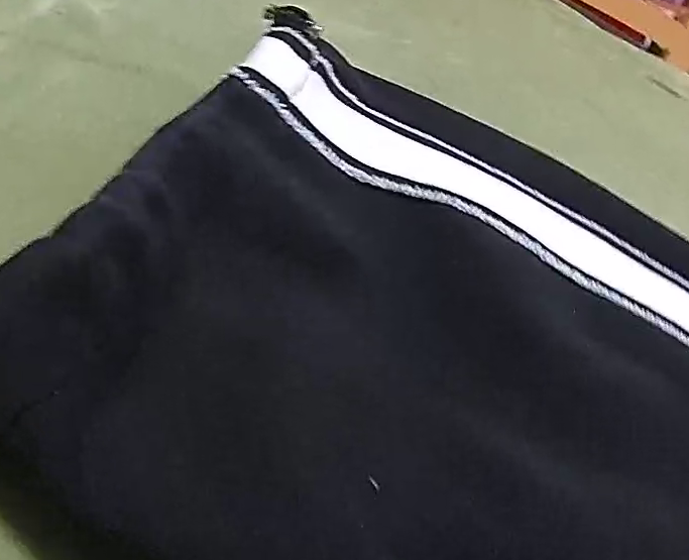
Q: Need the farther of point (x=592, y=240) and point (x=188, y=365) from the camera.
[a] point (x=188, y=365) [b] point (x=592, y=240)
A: b
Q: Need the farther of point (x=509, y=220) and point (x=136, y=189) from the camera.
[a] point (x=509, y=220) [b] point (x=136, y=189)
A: a
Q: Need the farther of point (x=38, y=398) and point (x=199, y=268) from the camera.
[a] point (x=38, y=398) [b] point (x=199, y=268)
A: b
